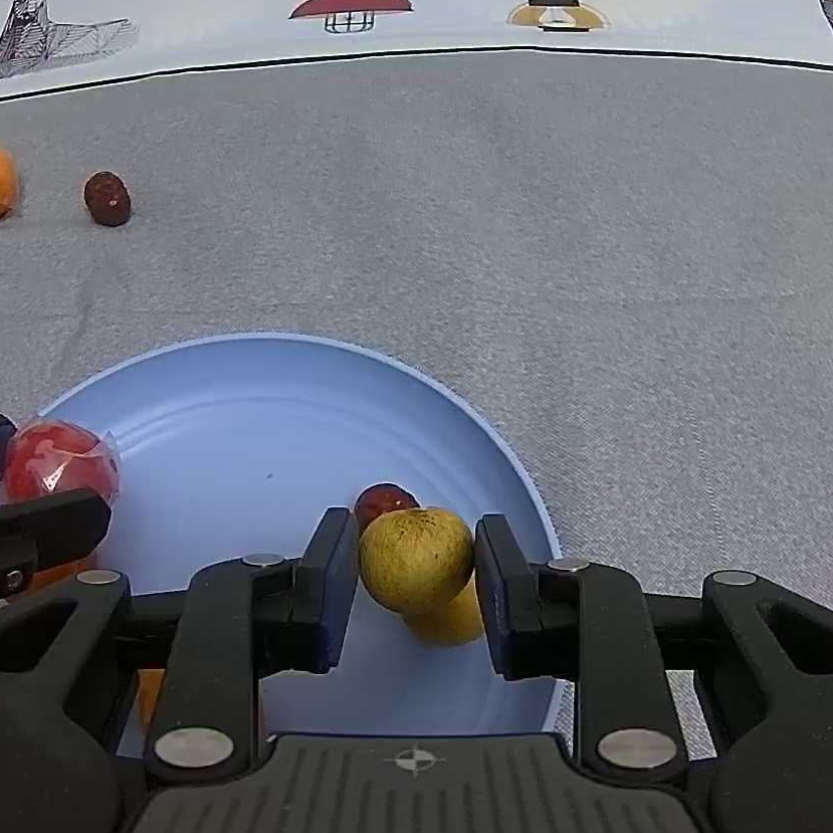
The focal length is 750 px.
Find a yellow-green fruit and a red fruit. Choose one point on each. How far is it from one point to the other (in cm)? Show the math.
Yellow-green fruit: at (415, 558), depth ≈ 13.4 cm
Red fruit: at (52, 453), depth ≈ 17.3 cm
Offset across the image ≈ 9.3 cm
Depth offset = 17.3 - 13.4 = 3.9 cm
Total distance = √(offset across the image² + depth offset²) = √(9.3² + 3.9²) = 10.1 cm
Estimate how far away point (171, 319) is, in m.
0.307
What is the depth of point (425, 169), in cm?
35.9
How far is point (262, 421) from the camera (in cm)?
26.2
